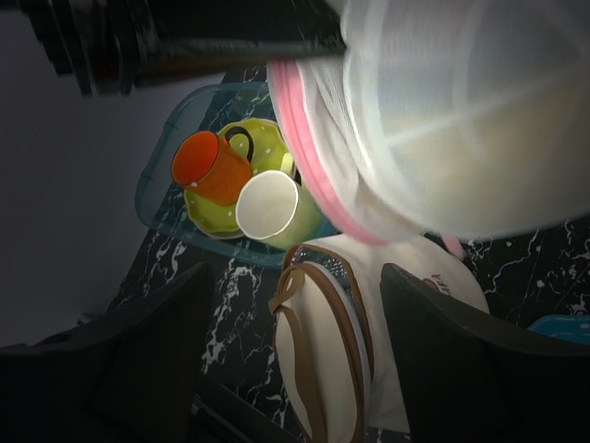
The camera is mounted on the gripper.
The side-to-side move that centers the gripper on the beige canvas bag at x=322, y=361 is 2.2 centimeters to the right.
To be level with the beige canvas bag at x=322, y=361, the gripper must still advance 2.8 centimeters.
